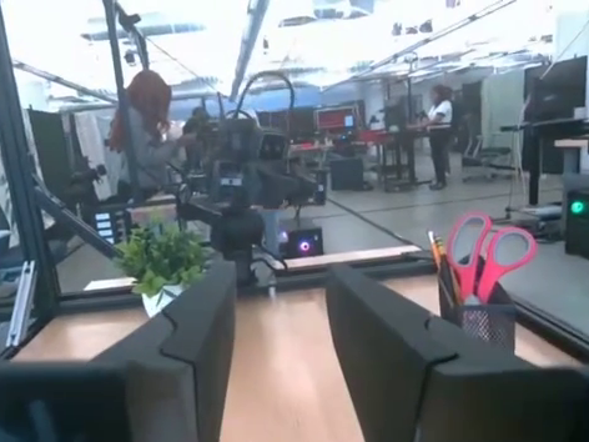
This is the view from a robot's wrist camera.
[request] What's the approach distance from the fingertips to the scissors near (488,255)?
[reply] approximately 12in
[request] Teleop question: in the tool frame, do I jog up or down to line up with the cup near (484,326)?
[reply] down
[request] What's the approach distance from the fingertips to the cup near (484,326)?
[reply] approximately 10in
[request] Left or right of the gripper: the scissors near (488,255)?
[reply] right
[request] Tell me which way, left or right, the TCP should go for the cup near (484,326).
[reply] right
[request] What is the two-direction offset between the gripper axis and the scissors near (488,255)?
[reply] right 10in; down 5in
